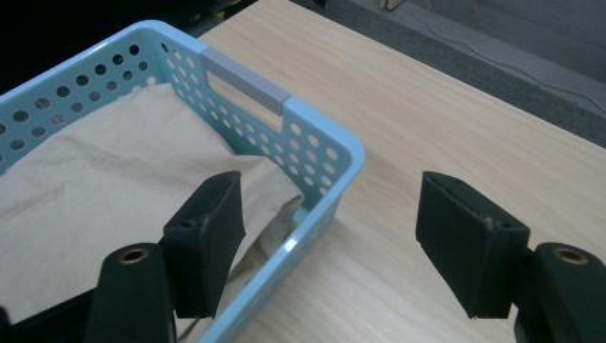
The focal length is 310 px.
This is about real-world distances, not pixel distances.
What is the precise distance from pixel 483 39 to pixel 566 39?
0.412 metres

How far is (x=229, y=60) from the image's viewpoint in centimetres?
22.0

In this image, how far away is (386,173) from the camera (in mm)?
269

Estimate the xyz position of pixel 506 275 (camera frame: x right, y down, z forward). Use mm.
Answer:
(44, 22, 67)

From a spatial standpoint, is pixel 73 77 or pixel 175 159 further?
pixel 73 77

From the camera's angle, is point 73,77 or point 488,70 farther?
point 488,70

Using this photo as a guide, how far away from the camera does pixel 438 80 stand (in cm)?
33.2

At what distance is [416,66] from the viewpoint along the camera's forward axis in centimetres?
34.5

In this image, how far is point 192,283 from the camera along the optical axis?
7.0 centimetres

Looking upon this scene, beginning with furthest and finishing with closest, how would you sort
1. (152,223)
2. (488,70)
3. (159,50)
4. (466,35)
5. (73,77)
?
(466,35), (488,70), (159,50), (73,77), (152,223)

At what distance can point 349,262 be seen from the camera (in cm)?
22.9

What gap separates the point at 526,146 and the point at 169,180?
309 millimetres

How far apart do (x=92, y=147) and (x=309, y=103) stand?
18.9cm

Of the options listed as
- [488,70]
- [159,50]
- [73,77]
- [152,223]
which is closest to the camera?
[152,223]

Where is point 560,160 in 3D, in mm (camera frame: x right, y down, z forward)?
(234, -10, 279)

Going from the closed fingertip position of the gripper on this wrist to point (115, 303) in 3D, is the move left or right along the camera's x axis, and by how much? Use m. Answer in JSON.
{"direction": "left", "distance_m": 0.041}

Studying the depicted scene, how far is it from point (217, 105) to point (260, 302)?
0.514 ft

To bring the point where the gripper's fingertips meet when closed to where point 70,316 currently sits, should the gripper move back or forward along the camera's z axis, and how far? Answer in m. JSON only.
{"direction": "back", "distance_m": 0.052}

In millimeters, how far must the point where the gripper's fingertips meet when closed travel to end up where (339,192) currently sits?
55

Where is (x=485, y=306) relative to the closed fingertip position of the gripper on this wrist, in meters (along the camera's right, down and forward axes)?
(0.033, 0.024, -0.043)

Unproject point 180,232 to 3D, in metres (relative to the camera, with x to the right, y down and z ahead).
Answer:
(-0.026, 0.013, 0.066)

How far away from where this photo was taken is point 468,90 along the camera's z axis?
325 mm

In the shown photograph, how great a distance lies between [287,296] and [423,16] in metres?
1.724

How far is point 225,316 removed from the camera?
0.436 ft

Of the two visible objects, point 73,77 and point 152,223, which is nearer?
point 152,223

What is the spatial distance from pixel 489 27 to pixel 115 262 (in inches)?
75.09

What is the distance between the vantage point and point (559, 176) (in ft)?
0.887
